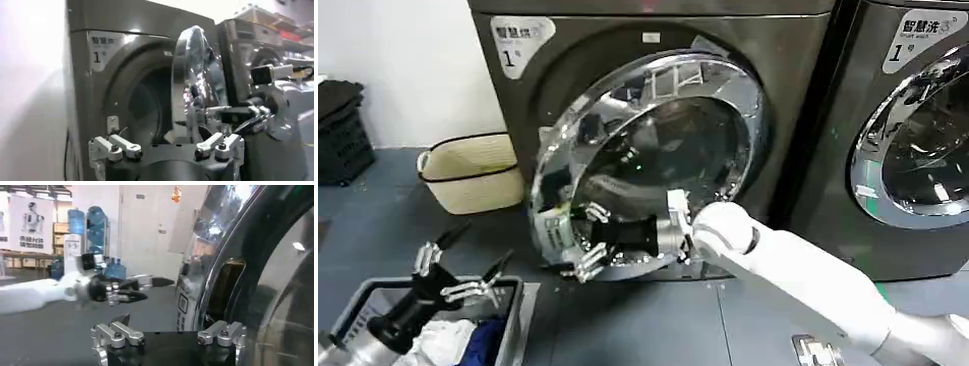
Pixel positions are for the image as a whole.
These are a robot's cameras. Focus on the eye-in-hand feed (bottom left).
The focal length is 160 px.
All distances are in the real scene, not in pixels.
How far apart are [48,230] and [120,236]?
1.12 m

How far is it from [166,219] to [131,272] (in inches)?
47.04

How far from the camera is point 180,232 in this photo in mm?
1328

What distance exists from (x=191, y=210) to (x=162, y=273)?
79.29 inches

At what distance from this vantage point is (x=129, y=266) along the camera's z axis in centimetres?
310.8

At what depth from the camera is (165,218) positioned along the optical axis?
3.04 metres

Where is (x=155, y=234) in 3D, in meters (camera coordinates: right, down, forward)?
(-0.060, -0.833, 3.075)

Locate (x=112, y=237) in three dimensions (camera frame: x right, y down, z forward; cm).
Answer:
(-84.3, -74.0, 295.2)

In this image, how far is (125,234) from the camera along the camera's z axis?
2996 millimetres

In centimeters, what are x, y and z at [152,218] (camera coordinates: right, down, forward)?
(-12.2, -111.9, 301.4)

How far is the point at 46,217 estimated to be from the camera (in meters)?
2.48

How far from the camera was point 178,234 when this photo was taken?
1334 millimetres

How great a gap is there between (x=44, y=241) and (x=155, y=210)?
1912 millimetres

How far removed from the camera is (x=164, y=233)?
3.09 m

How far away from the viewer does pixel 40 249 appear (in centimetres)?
251.6

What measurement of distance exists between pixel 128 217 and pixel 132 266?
89.8 cm

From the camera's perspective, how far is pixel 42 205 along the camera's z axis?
8.020 ft
